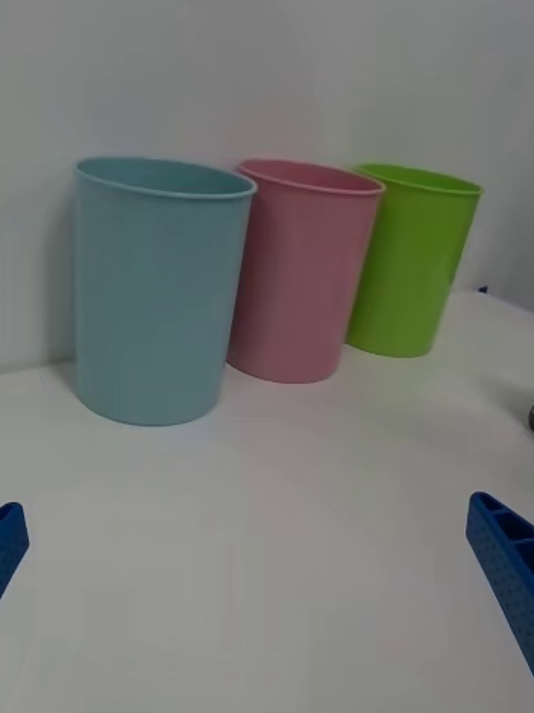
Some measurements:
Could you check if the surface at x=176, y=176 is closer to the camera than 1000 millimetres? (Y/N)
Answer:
Y
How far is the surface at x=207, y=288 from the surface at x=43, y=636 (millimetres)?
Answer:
Roughly 281 millimetres in a straight line.
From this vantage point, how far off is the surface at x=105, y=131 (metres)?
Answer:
Maybe 0.539 metres.
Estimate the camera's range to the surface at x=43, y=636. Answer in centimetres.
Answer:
33.9 centimetres or so.
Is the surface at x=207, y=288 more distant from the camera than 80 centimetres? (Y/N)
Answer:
N
